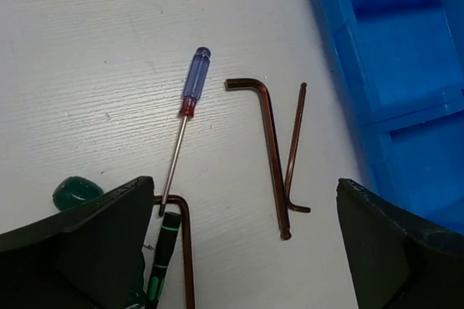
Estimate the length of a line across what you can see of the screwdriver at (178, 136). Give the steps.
Physical span ≈ 16.7 cm
Edge pixels: (158, 208), (204, 48)
Span in pixels = sqrt((204 - 158)^2 + (208 - 48)^2) = 166 px
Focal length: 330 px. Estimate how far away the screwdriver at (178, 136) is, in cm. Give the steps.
Distance = focal length * physical span / span in pixels = 330 * 16.7 / 166 = 33.2 cm
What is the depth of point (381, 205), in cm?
10.7
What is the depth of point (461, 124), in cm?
46.5
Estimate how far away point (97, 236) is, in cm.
9.9
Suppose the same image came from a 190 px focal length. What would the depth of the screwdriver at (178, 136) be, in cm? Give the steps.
Distance = focal length * physical span / span in pixels = 190 * 16.7 / 166 = 19.1 cm
